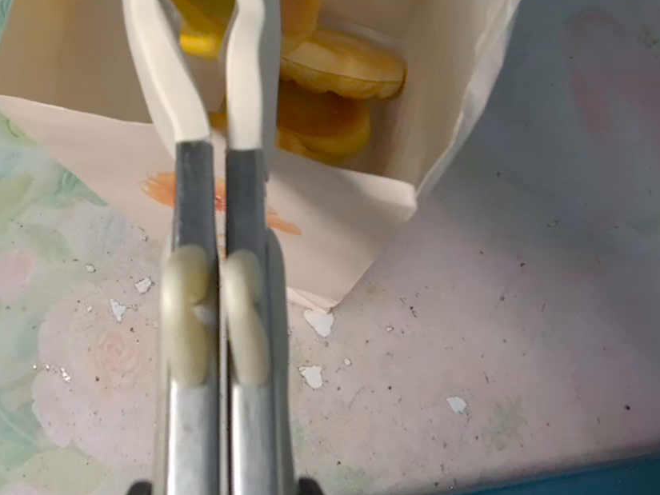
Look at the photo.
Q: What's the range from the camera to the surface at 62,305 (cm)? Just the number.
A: 36.3
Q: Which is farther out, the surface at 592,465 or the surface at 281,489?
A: surface at 592,465
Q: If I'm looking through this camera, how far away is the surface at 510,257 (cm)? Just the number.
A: 40.9
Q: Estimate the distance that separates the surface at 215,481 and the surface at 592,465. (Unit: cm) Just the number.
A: 37.5
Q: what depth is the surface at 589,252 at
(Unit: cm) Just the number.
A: 41.7
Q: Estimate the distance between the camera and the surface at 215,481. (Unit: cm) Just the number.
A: 7.1
